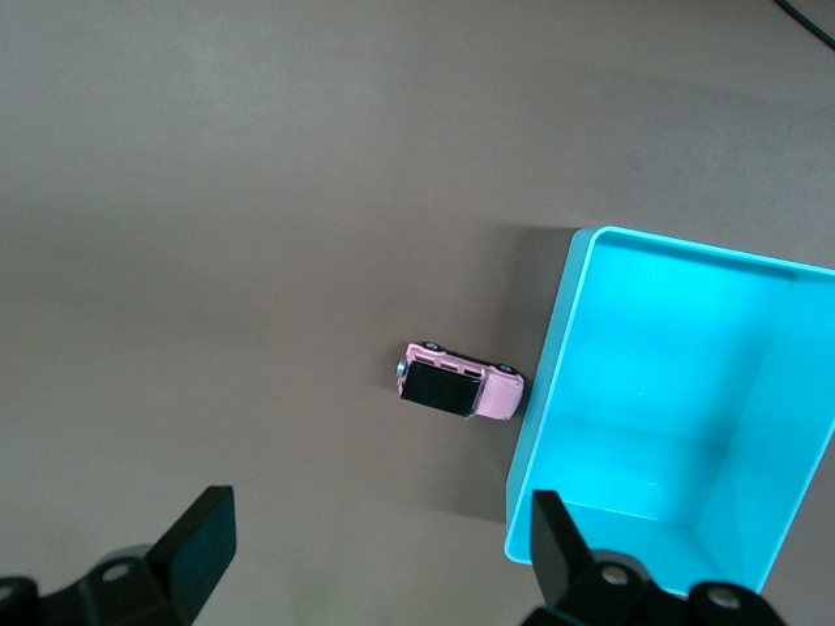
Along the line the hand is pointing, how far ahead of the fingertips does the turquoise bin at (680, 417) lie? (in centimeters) 33.1
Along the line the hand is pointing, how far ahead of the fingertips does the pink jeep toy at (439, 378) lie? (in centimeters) 29.6
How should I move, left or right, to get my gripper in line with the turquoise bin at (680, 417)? right
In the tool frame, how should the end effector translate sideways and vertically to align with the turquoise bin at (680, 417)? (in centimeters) right by 27.5, then down by 8.3
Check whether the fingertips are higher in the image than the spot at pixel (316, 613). yes
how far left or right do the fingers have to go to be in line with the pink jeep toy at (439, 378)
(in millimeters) right by 30
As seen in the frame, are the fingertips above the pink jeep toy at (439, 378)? no
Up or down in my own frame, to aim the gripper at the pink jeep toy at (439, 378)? down
